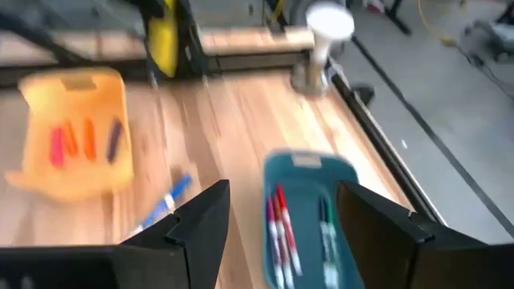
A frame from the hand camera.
[INFO] the red marker seen at (286, 219) forward separation from the fingertips along the gripper's pointing direction: 25 cm
[INFO] the teal bin seen at (307, 172) forward separation from the fingertips along the gripper's pointing direction: 30 cm
[INFO] gripper lateral delta to the teal bin seen at (307, 172): Right by 7 cm
